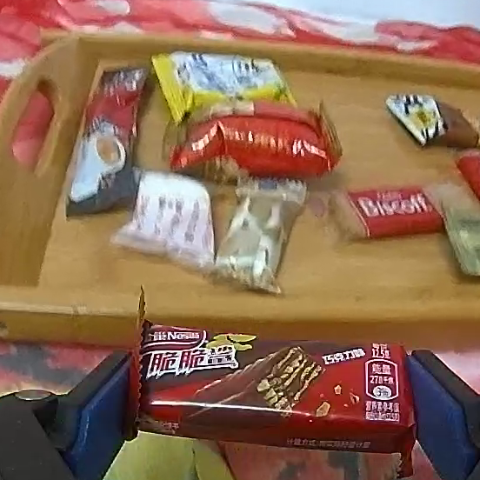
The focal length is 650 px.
<question>Which sits further from the lens, the yellow packet at pixel [190, 80] or the red wafer bar at pixel [200, 386]?</question>
<answer>yellow packet</answer>
<question>Need the red foil-wrapped snack at pixel [234, 138]'s length. (Unit: centimeters)</question>
<answer>8</answer>
<question>Is the breadth of the red foil-wrapped snack at pixel [234, 138] smaller than 8 cm? Return a boolean.</question>
<answer>True</answer>
<question>Please tell me the depth of the red foil-wrapped snack at pixel [234, 138] as seen from the camera. (Unit: centimeters)</question>
<answer>32</answer>
